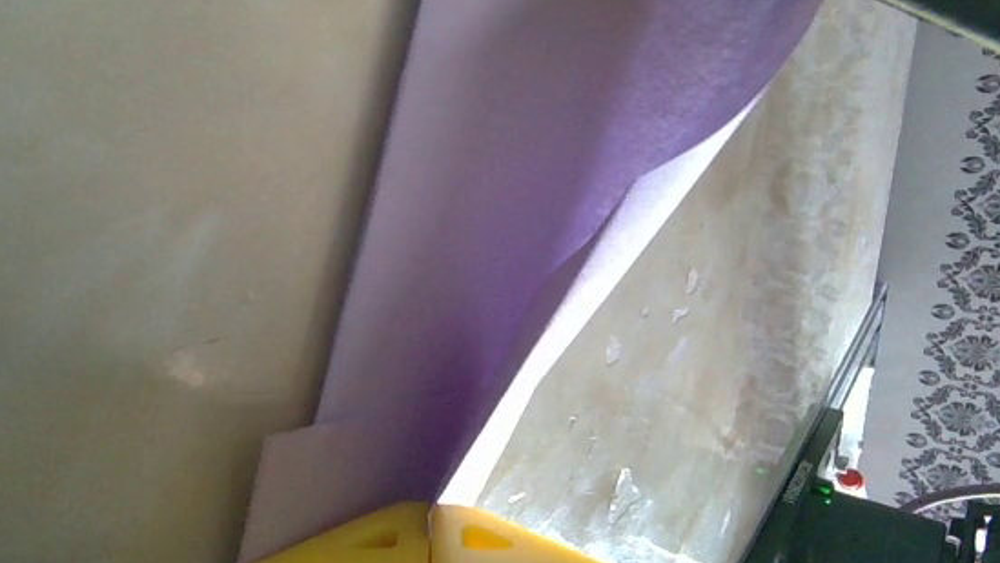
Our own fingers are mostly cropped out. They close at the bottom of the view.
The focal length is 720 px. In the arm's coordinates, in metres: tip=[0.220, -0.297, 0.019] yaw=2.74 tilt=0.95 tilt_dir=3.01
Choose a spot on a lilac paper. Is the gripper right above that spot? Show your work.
Lilac paper: at (600, 28)
Where the gripper would land: (389, 523)
Error right in the picture ~ 0.040 m
Error up in the picture ~ 0.067 m
Picture right, in the arm's axes = (cos(yaw), sin(yaw)) = (cos(2.74), sin(2.74)) = (-0.920, 0.391)
Picture up, in the arm's axes = (-sin(yaw), cos(yaw)) = (-0.391, -0.920)
Move = error right * picture right + error up * picture up = 0.040 * (-0.920, 0.391) + 0.067 * (-0.391, -0.920) = (-0.063, -0.046) m
Goal = tip + move = (0.220, -0.297) + (-0.063, -0.046) = (0.157, -0.343) m
Distance to move = sqrt((-0.063)**2 + (-0.046)**2) = 0.078 m
Lined up (within 0.02 m)? 0.078 >= 0.02, so no
